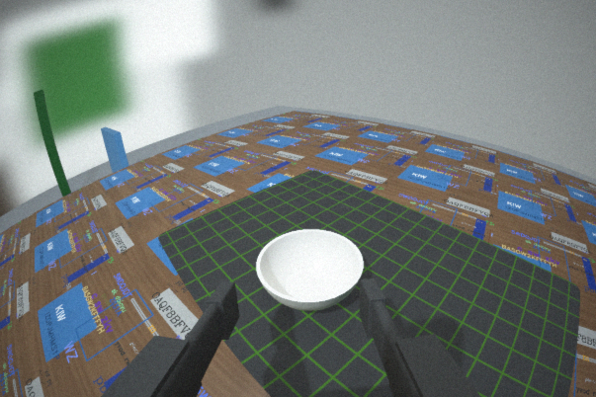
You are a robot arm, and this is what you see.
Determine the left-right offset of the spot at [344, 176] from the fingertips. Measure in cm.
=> right by 6.2 cm
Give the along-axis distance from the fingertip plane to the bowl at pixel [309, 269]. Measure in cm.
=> 9.5 cm
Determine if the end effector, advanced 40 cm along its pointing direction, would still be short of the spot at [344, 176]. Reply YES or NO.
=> NO
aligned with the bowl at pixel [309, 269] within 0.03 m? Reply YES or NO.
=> YES
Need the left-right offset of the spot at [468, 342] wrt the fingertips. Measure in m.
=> right by 0.131 m
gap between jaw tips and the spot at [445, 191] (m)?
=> 0.327 m
